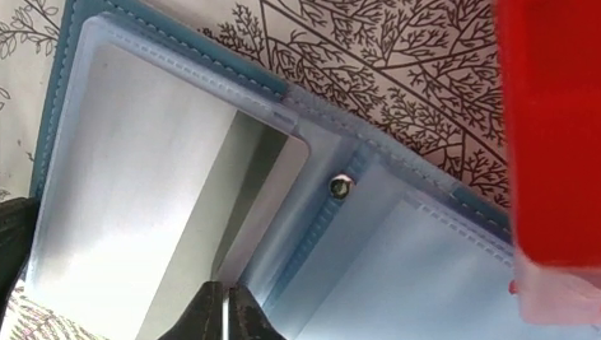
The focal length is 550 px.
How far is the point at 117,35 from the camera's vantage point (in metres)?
0.131

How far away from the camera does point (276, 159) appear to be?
0.131 meters

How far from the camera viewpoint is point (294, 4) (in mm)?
123

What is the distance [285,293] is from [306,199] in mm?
27

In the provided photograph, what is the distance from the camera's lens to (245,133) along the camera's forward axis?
0.131 m

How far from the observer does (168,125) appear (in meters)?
0.135

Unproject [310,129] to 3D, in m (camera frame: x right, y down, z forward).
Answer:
(0.002, -0.009, 0.128)

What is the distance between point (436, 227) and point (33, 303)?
14.0 centimetres

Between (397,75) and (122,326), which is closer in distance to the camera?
(397,75)

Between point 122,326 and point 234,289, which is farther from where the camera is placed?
point 122,326

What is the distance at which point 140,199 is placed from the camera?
0.143 m

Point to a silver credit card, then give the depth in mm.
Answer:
(129, 184), 142 mm

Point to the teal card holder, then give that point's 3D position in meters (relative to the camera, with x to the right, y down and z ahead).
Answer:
[447,285], at (0.034, 0.027, 0.131)

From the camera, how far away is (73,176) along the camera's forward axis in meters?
0.145

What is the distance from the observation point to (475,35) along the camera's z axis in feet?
0.381

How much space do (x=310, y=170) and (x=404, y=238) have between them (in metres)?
0.027

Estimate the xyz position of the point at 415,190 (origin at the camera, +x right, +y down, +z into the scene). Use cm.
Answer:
(2.5, 0.5, 12.7)

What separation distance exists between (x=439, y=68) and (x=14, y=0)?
4.22 inches
